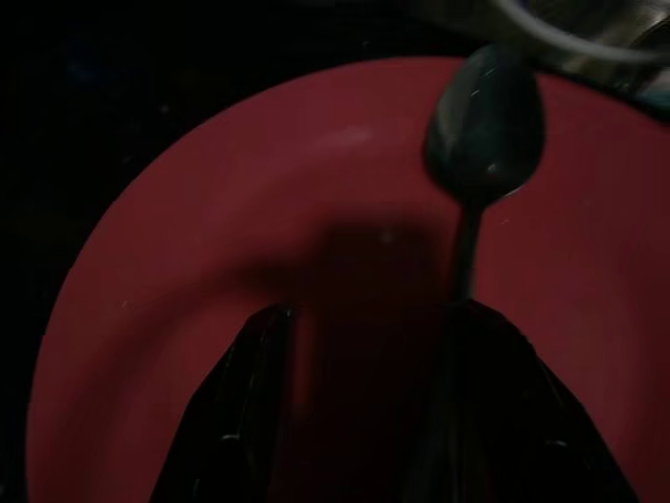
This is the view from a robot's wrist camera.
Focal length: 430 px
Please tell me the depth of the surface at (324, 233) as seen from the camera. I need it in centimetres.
15 centimetres
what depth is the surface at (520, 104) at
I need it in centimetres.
14 centimetres
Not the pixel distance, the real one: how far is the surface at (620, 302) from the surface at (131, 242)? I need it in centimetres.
16 centimetres
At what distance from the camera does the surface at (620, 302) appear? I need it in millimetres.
122 millimetres
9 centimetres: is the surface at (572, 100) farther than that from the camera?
Yes
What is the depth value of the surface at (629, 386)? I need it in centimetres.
11 centimetres
